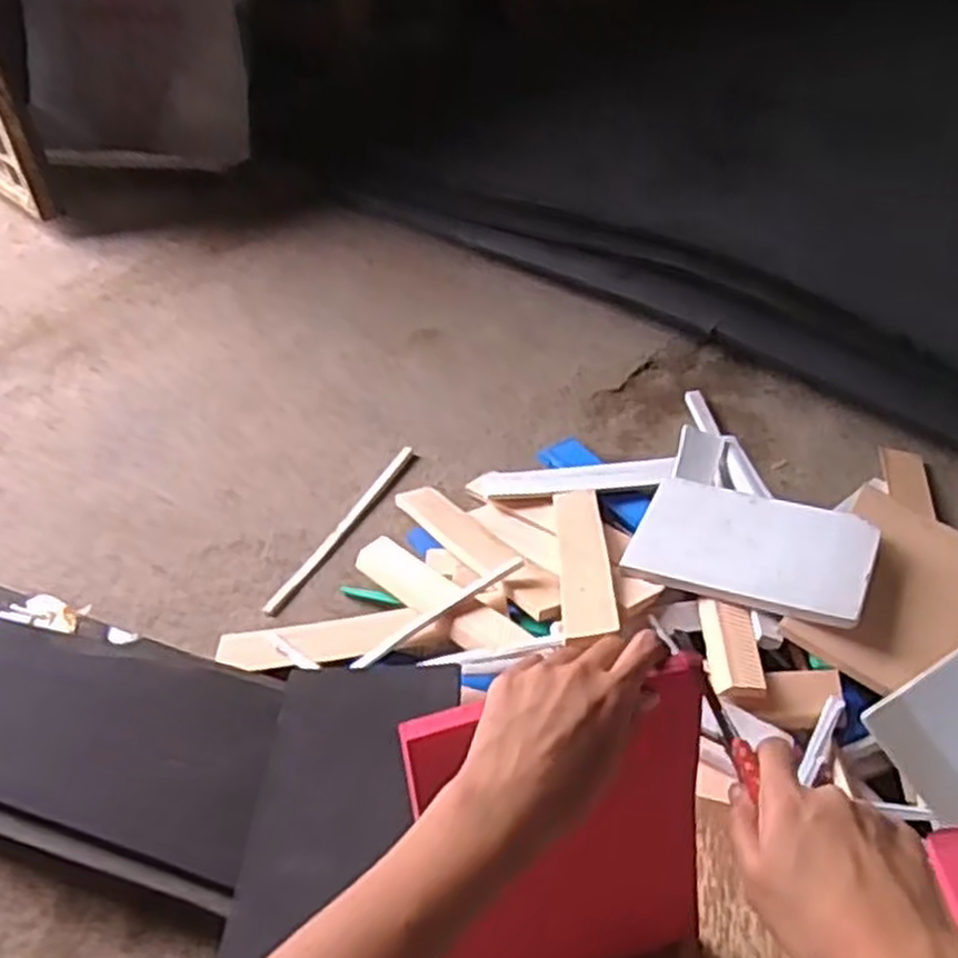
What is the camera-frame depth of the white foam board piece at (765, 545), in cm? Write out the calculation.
Edge pixels: (638, 525), (871, 578)
Physical size across the line of sight ≈ 23.3 cm
Size in the image = sqrt((871 - 638)^2 + (578 - 525)^2) = 239 px
Focal length ≈ 880 px
Distance = focal length * physical size / size in the image = 880 * 23.3 / 239 = 85.8 cm
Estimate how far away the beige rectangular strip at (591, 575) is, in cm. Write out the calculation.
Edge pixels: (569, 492), (593, 637)
Physical size across the line of sight ≈ 14.7 cm
Size in the image = sqrt((593 - 569)^2 + (637 - 492)^2) = 147 px
Distance = focal length * physical size / size in the image = 880 * 14.7 / 147 = 88.0 cm
